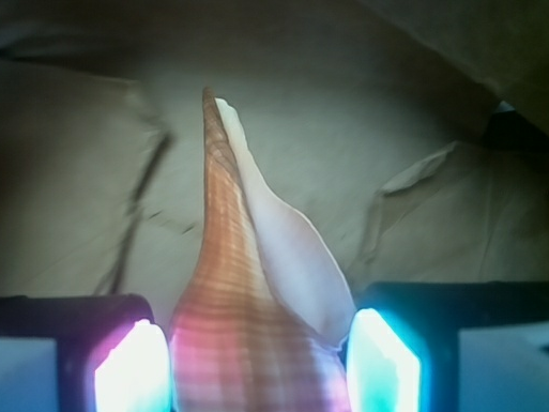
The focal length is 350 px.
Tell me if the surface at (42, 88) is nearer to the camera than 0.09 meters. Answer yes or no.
No
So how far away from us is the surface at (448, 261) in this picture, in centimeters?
Roughly 15.2 centimeters
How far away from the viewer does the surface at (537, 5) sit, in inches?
Roughly 3.0 inches
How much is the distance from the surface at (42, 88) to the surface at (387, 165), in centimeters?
Roughly 16.7 centimeters
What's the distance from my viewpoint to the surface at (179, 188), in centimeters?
Roughly 15.8 centimeters
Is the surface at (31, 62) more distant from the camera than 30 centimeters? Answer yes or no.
No
